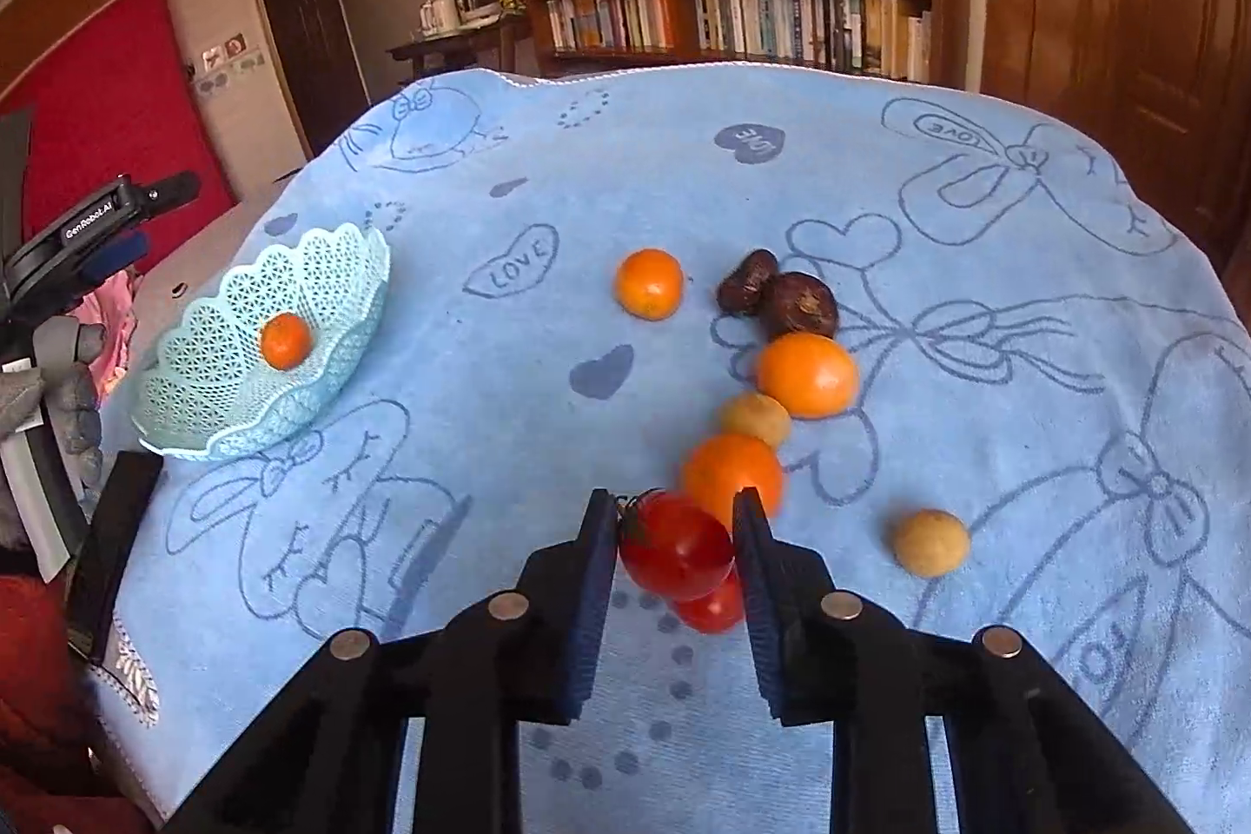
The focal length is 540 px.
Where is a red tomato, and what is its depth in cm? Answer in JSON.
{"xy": [677, 553], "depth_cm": 11.0}
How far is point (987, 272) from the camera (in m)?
0.289
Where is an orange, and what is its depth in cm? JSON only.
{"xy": [807, 373], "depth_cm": 22.0}
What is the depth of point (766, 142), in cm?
43.6
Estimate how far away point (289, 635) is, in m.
0.172
